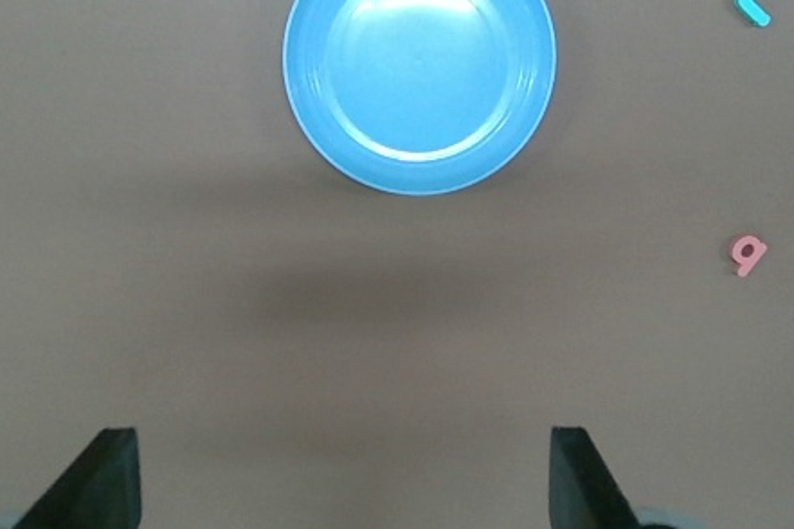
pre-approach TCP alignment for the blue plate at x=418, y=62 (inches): right 1, up 5
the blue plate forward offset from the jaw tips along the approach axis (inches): 15
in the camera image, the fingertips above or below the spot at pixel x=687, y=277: below
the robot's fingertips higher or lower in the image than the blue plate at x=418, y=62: lower
